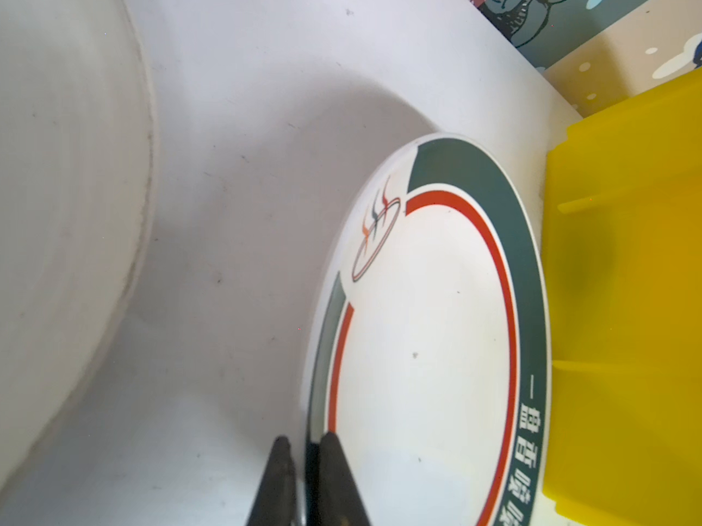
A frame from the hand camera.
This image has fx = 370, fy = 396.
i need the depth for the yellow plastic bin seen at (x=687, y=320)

~0.184 m

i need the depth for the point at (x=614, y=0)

~0.277 m

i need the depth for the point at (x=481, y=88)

~0.249 m

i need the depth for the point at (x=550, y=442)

~0.214 m

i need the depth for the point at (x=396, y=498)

~0.150 m

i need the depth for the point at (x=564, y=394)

~0.217 m

